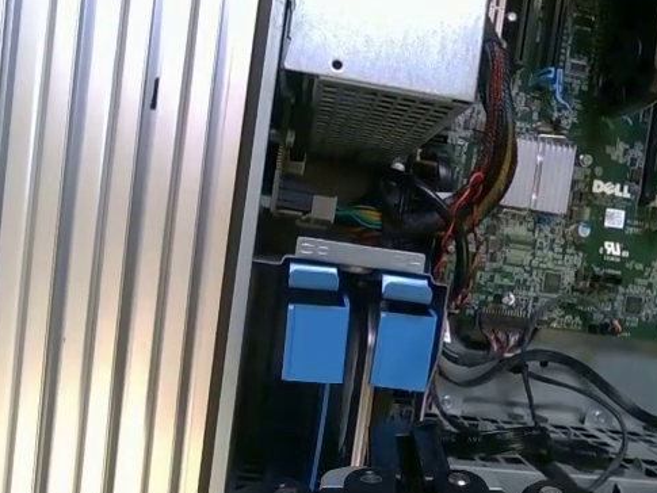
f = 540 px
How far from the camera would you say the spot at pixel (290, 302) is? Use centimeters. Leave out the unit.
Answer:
17.7
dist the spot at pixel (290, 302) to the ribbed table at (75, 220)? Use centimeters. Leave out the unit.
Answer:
20.3
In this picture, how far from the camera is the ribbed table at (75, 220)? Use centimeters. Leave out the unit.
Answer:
32.4
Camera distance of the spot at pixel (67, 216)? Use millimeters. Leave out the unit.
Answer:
324
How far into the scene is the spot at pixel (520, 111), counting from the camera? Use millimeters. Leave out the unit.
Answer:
325
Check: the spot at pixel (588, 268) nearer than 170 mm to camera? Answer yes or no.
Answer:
No.
